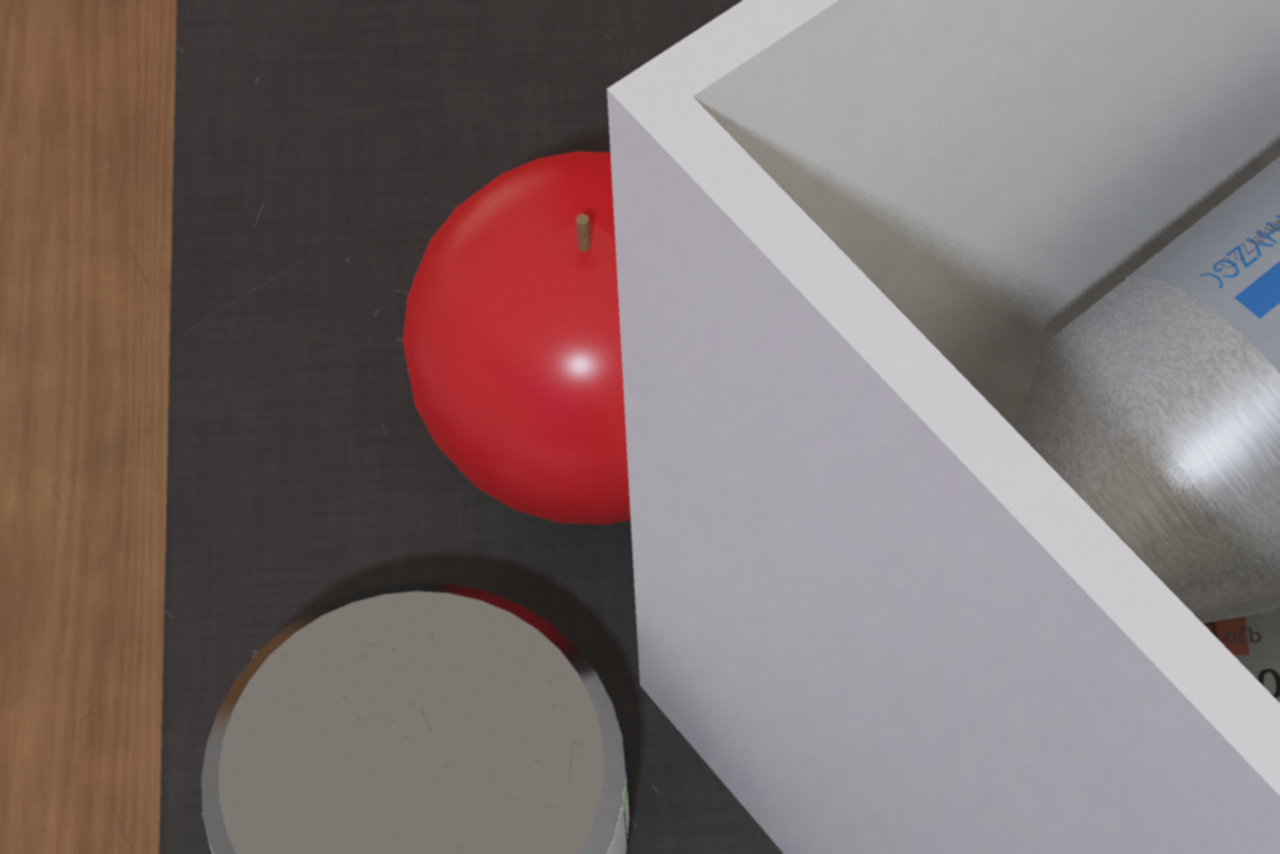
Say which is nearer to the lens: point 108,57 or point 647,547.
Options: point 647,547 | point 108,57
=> point 647,547
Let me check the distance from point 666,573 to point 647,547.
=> 0.6 cm
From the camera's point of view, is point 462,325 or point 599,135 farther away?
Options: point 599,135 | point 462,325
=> point 599,135
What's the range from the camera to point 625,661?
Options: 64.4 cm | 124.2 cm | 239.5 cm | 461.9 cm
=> 64.4 cm
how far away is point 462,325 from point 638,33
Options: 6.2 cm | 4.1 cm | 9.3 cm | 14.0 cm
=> 14.0 cm
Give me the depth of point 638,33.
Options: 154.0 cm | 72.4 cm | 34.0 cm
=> 72.4 cm
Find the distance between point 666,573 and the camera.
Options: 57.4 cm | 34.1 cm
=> 57.4 cm
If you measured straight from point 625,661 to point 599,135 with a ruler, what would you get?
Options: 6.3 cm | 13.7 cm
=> 13.7 cm
